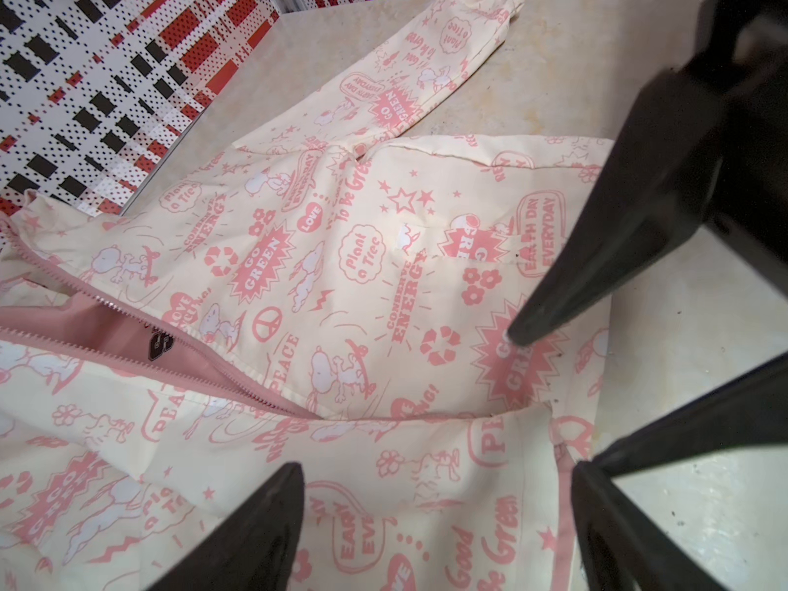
**What's the along-axis gap between the gripper tips and the zipper @ x=253, y=392?
A: 495 millimetres
B: 936 millimetres
C: 139 millimetres
D: 262 millimetres**
C

**Sideways move to line up with the zipper @ x=253, y=392, please.
A: 143 millimetres left
B: 143 millimetres right**
A

